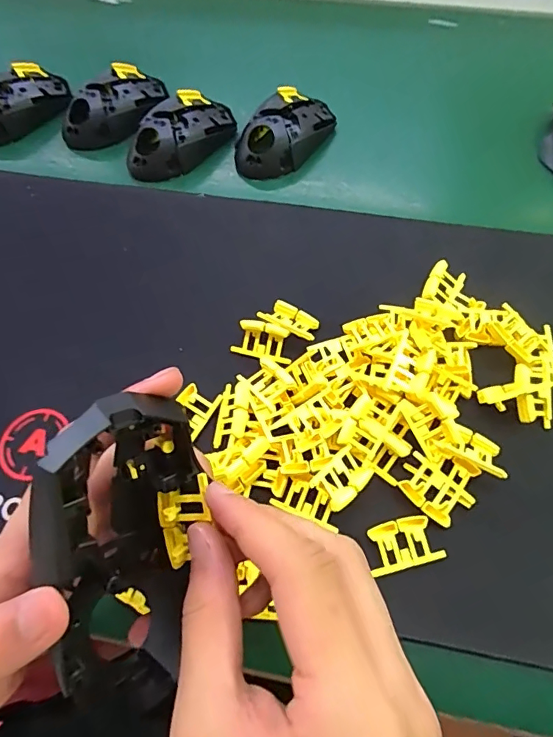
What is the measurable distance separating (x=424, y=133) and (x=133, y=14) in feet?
1.513

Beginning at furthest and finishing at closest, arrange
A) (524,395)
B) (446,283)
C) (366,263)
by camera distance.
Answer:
(366,263) → (446,283) → (524,395)

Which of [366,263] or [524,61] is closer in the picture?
[366,263]

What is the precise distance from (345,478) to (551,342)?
0.176 metres

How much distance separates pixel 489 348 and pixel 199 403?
0.682 ft

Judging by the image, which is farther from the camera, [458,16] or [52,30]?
[52,30]

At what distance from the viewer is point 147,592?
0.211 meters

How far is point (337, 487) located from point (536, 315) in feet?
0.639

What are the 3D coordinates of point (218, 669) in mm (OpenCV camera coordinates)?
(-18, 96, 157)

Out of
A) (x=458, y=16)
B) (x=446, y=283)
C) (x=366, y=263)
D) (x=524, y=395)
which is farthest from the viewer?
(x=458, y=16)

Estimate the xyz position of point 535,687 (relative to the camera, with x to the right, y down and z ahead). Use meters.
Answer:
(0.138, 0.169, 0.254)

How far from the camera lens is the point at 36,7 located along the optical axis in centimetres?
58.0

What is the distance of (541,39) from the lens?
57.3cm

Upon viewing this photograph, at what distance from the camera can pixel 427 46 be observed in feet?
1.918

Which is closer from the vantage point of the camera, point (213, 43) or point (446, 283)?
point (446, 283)

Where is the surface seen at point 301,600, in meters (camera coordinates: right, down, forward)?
(0.008, 0.070, 0.146)

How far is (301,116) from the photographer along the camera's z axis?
0.416 meters

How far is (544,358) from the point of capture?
31.2 cm

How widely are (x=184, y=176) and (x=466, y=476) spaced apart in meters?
0.356

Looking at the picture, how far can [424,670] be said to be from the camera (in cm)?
26.3

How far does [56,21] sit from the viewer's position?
595 millimetres

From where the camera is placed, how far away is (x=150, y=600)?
0.210 metres

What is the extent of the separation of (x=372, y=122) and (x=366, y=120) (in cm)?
1.1
